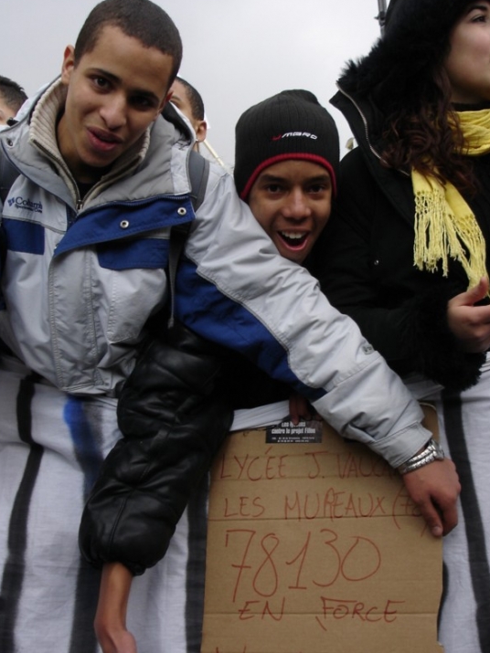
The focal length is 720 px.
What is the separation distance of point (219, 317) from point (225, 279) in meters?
0.10

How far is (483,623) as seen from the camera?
1.67 metres

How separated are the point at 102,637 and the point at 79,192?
1.10 meters

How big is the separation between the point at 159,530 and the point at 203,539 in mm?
199

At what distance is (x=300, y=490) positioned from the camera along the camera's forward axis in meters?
1.83

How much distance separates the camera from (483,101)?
2.14 meters

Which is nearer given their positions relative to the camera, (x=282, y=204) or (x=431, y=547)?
(x=431, y=547)

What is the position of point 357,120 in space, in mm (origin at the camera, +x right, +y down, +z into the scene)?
(338, -617, 2157)

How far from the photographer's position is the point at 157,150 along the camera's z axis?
6.45ft

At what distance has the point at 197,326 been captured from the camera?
1853 mm

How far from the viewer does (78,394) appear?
192cm

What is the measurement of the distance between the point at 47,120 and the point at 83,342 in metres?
0.59

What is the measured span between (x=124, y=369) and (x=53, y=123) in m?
0.68

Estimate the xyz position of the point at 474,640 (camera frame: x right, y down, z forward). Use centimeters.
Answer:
(54, 75, 167)

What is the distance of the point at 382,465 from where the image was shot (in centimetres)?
181

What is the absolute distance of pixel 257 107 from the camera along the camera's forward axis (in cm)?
221

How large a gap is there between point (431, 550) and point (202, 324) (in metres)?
0.80

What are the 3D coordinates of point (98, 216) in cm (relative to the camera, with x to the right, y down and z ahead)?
(-36, -27, 181)

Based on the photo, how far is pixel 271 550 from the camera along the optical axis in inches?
70.2

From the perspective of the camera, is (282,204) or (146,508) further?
(282,204)
